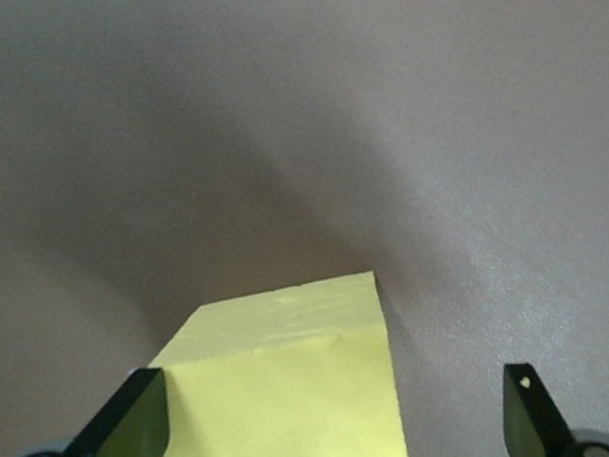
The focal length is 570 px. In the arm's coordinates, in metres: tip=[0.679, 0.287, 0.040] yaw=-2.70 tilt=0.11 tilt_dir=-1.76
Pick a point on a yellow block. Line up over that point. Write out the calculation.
Yellow block: pixel (284, 410)
Where the gripper would land: (336, 373)
Gap right in the image: about -0.014 m
Gap up in the image: about -0.002 m
Image right, in the arm's axes = (cos(yaw), sin(yaw)) = (cos(-2.70), sin(-2.70)) = (-0.904, -0.427)
Image up, in the arm's axes = (-sin(yaw), cos(yaw)) = (0.427, -0.904)
Move = gap right * image right + gap up * image up = -0.014 * (-0.904, -0.427) + (-0.002) * (0.427, -0.904) = (0.012, 0.008) m
Target = tip + move = (0.679, 0.287) + (0.012, 0.008) = (0.691, 0.295) m
Length of the move = sqrt(0.012^2 + 0.008^2) = 0.014 m
Lined up already (within 0.02 m)? 0.014 < 0.02, so yes
